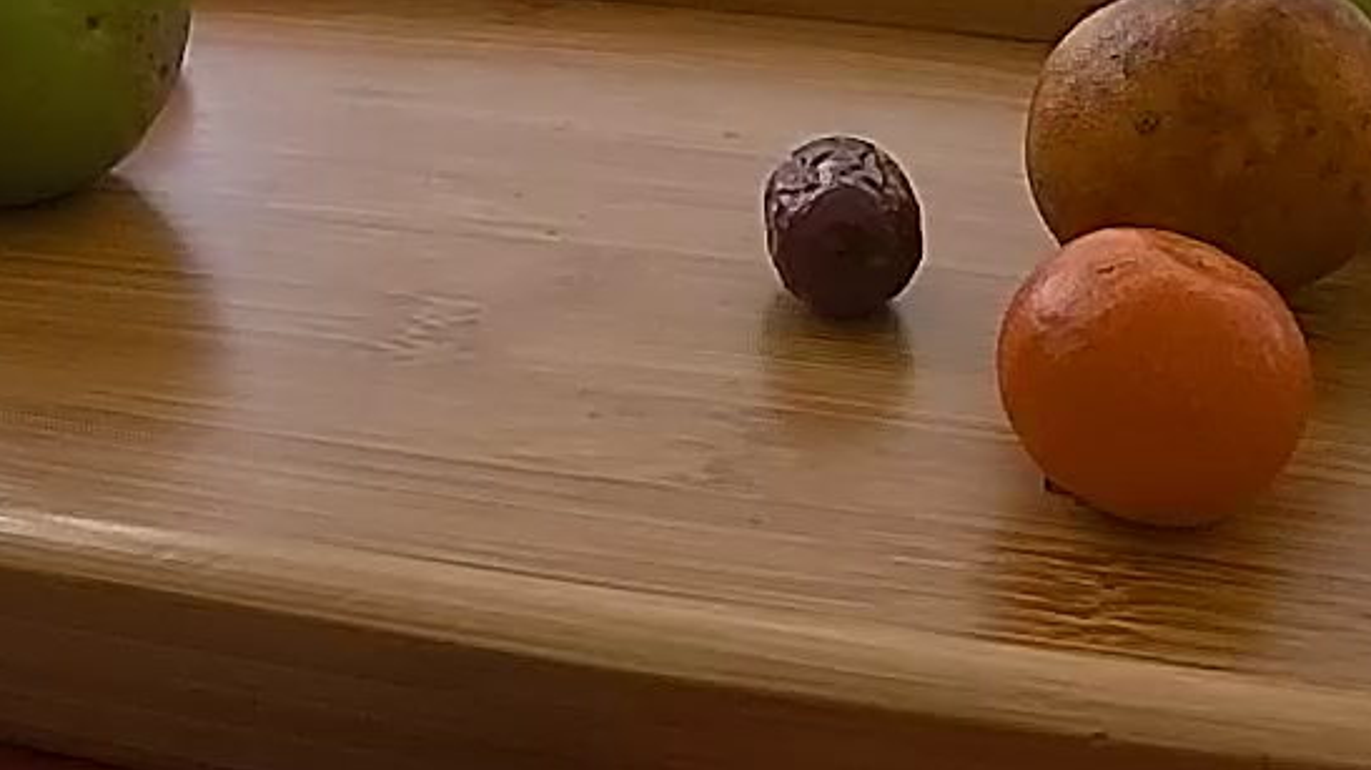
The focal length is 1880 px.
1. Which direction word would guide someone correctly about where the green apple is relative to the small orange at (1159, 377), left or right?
left
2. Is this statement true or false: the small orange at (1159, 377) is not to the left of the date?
true
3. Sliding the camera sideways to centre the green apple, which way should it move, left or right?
left
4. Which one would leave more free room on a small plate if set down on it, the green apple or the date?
the date
